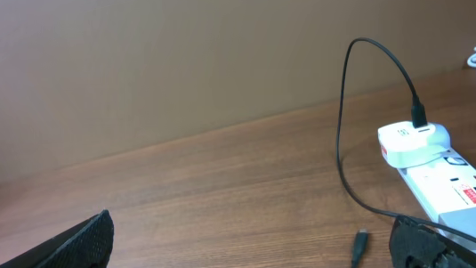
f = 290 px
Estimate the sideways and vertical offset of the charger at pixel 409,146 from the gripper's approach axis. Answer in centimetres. Right 17.2 centimetres, then down 8.3 centimetres.
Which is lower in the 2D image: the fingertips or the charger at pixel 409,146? The fingertips.
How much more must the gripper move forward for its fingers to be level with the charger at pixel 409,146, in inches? Roughly 8.1 inches.
